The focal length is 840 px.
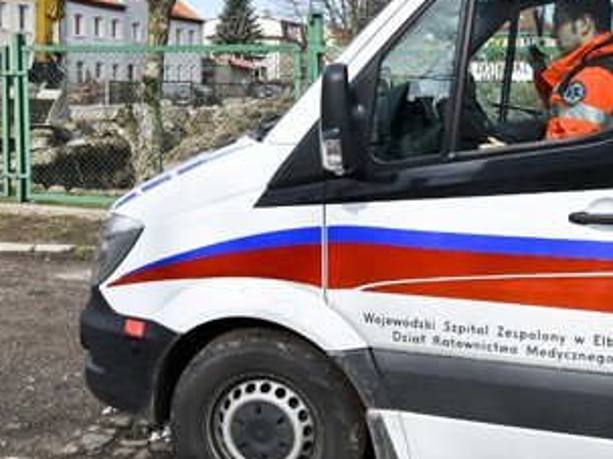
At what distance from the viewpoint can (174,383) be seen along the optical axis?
3383mm

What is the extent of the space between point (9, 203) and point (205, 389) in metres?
6.71

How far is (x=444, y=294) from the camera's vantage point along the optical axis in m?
2.76

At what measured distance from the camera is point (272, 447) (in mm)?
3156

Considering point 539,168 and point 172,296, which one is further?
point 172,296

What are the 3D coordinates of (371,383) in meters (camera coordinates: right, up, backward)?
(0.23, -0.52, -2.93)

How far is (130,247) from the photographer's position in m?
3.27

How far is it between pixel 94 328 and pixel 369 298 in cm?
118

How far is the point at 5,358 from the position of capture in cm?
519

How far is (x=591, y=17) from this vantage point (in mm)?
2734

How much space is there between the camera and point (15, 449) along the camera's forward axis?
3.97 metres

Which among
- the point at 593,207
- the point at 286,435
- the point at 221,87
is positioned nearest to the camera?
the point at 593,207

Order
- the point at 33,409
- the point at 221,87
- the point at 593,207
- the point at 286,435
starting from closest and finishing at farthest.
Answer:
the point at 593,207
the point at 286,435
the point at 33,409
the point at 221,87

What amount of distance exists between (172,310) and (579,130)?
160 centimetres

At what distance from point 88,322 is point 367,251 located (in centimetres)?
126

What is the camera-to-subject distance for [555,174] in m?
2.55

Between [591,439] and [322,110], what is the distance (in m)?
1.35

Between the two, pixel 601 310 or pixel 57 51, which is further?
pixel 57 51

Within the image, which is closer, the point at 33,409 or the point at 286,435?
the point at 286,435

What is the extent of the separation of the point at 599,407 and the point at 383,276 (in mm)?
792

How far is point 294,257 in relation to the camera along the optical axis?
294 centimetres

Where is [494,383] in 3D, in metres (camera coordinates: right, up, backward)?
(0.62, -0.49, -2.75)

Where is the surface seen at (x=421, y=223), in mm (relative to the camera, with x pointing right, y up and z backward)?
(382, 25, -2736)
